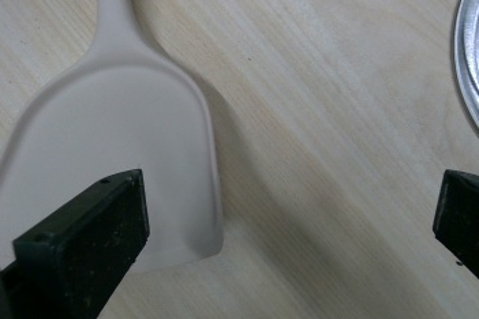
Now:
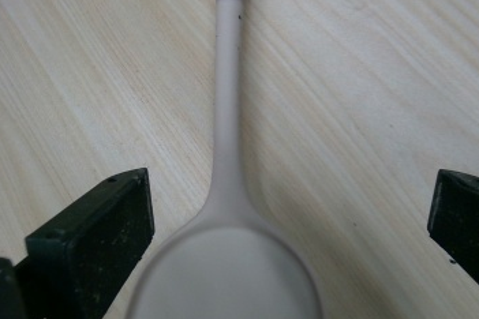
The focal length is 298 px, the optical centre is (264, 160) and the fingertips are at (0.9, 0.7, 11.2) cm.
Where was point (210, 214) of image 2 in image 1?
[98, 53]
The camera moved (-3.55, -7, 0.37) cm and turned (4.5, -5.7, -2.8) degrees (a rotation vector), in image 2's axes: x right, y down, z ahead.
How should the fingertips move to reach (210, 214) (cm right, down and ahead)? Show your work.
In image 1: (98, 53)
Lens distortion: small
Without the rotation = (98, 53) rotated by (-4.5, 5.7, 2.8) degrees = (143, 76)
Disparity in y = 76 - 214 = -138 px
Pixels from centre = 76 - 160 = -84 px
Depth = (focal length · move down - pixels from centre · move ahead) / disparity = (298 · (-7) - (-84) · 0.37) / (-138) = (-2086 - (-31.08)) / (-138) = -2054.92 / (-138) = 14.9 cm
Right of the camera = (x - centre x) · depth / focal length = (210 - 264) · 14.9 / 298 = -2.7 cm
Down from the camera = (y - centre y) · depth / focal length = (214 - 160) · 14.9 / 298 = 2.7 cm
Offset = (right, down, depth) - fingertips = (-2.7, 2.7, 14.9) - (0.9, 0.7, 11.2) = (-3.6, 2.0, 3.7) cm
Is that point where the fingertips would close? no
